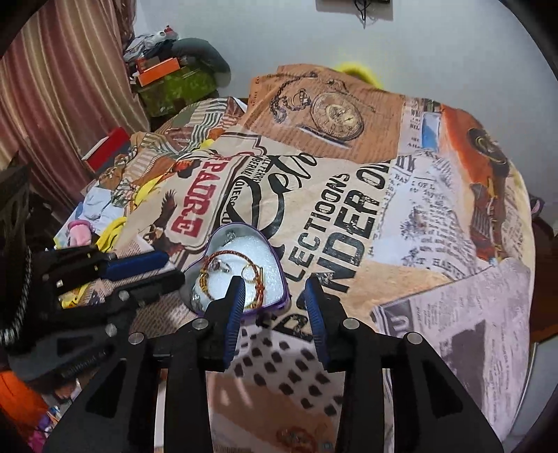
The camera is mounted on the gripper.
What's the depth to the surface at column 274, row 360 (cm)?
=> 13.8 cm
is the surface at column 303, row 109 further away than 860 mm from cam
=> no
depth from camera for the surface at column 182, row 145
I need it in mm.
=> 802 mm
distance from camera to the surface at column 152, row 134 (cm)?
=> 77.2 cm
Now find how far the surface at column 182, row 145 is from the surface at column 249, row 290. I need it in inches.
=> 32.4 in
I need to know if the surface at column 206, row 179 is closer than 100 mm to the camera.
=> no
